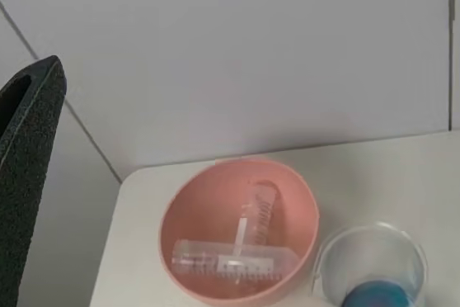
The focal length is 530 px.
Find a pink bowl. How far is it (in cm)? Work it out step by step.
Position in the image: (203, 213)
Edges: (160, 233), (316, 233)
Apparent span = 316 − 160 = 156 px
True span ≈ 14.6 cm
Distance = focal length × true span ÷ apparent span = 530 × 14.6 ÷ 156 = 49.6 cm
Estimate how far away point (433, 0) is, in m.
0.467
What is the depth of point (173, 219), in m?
0.517
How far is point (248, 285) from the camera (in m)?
0.502
